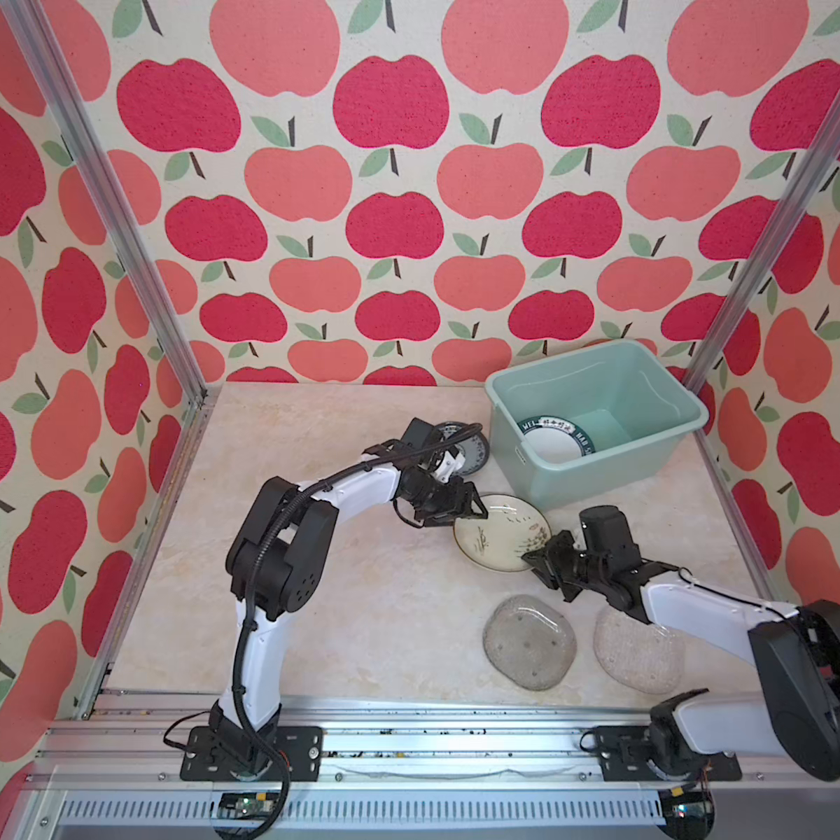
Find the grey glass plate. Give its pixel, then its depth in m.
(528, 642), 0.867 m
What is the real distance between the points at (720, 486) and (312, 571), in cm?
95.2
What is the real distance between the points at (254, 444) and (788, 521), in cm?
106.4
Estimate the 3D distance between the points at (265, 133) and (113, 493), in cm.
67.4
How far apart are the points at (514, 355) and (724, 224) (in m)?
0.471
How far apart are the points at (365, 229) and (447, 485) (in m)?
0.511
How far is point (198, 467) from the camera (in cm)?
110.2
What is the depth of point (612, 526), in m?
0.721
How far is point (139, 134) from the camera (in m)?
0.841
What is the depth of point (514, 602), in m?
0.894
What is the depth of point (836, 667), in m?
0.486
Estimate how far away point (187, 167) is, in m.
0.881
